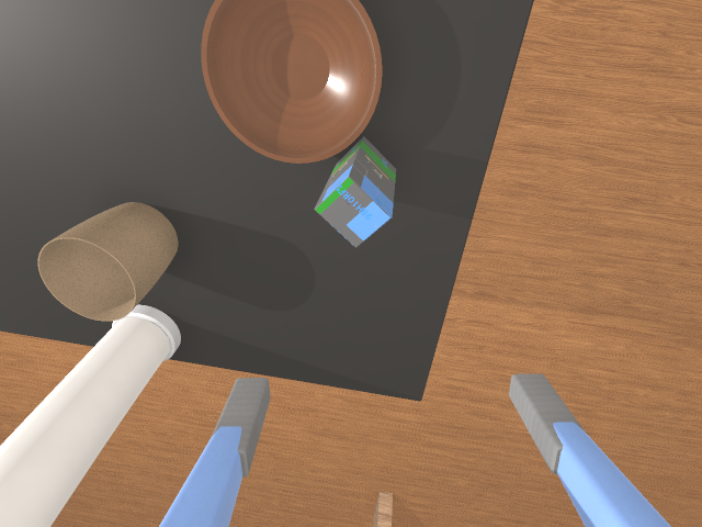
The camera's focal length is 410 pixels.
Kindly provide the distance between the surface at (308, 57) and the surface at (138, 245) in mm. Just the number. 251
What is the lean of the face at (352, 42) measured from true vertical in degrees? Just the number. 54
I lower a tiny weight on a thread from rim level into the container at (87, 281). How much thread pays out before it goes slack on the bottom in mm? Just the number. 100
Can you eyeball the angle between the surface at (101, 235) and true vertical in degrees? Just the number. 1
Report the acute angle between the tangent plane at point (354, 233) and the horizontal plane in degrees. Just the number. 0
